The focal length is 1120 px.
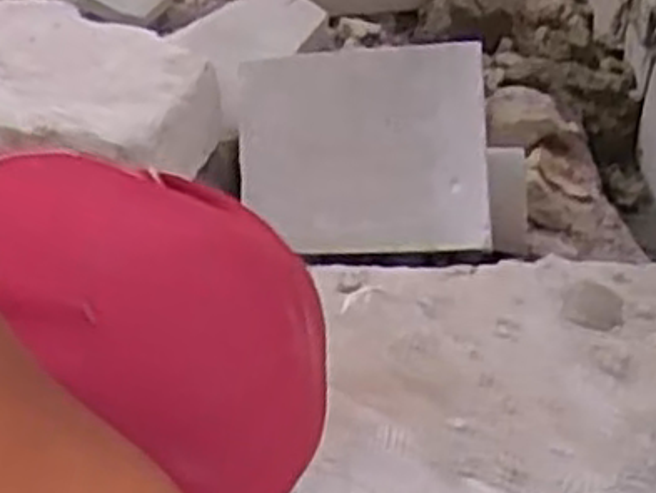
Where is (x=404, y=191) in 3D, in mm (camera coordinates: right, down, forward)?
(58, -42, 841)

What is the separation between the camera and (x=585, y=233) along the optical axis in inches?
38.96

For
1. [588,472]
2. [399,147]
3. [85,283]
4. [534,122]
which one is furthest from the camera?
[534,122]

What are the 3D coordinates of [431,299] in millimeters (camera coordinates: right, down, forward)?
(72, 37, 783)

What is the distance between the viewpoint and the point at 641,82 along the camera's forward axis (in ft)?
3.693

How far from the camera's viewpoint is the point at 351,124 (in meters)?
0.832

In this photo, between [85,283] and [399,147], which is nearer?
[85,283]

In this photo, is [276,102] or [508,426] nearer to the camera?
[508,426]

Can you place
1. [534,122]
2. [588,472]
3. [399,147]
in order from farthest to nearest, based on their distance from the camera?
[534,122] → [399,147] → [588,472]

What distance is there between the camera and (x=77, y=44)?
888 millimetres

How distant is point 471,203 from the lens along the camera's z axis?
839 mm

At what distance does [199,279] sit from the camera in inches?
14.51

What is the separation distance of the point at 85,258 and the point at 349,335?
16.14 inches

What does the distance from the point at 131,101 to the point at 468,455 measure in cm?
35.8

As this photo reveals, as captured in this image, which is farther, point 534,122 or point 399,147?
point 534,122

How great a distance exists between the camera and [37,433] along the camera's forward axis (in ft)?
0.754

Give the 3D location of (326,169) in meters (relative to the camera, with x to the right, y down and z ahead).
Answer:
(-0.001, -0.058, 0.844)

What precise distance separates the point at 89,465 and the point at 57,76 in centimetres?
66.6

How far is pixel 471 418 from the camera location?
72.4 centimetres

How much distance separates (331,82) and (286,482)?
1.587 ft

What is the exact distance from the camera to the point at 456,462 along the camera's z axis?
69.8cm

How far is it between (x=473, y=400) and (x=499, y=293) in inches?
3.54

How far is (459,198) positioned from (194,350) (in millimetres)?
500
